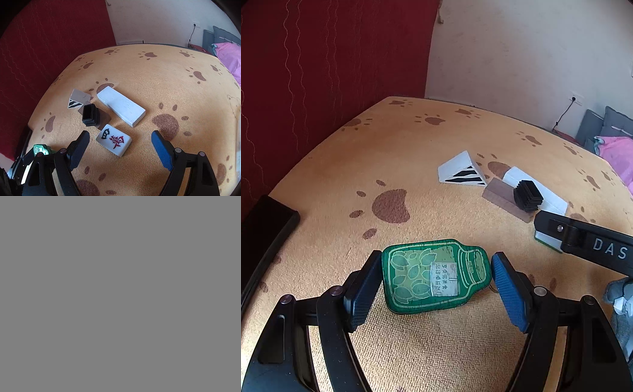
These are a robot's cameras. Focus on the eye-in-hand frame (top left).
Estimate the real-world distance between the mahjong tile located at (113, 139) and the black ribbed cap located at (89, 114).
About 2 in
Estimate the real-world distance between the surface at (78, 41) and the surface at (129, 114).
About 24 in
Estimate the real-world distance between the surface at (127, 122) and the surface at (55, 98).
About 9 in
